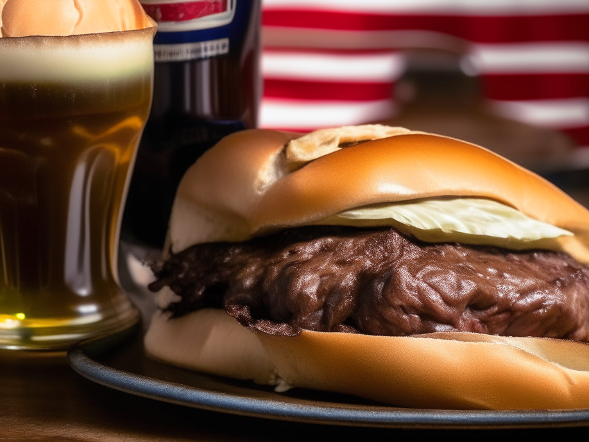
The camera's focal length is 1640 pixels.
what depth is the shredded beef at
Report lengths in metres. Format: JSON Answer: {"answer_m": 0.437}
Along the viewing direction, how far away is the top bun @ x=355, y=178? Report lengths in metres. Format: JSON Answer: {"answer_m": 0.455}
